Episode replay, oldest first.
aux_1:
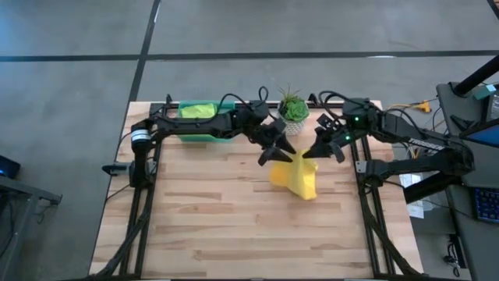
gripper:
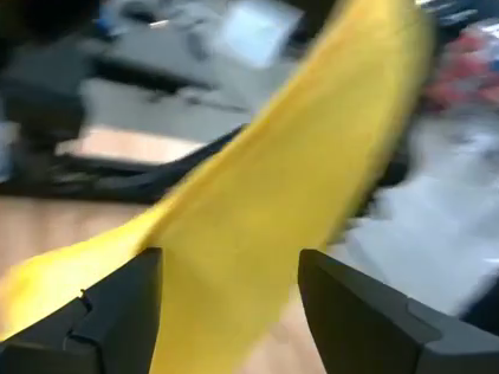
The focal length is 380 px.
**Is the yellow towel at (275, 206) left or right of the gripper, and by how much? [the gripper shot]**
right by 1.4 cm

